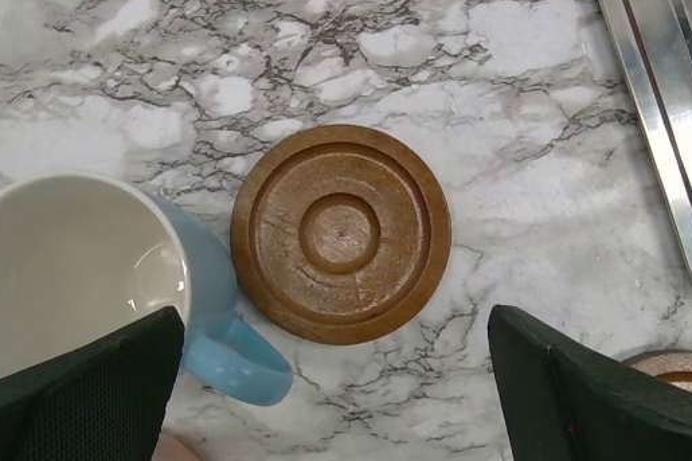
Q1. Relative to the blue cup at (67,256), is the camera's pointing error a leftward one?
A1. no

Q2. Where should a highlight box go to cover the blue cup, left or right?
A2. left

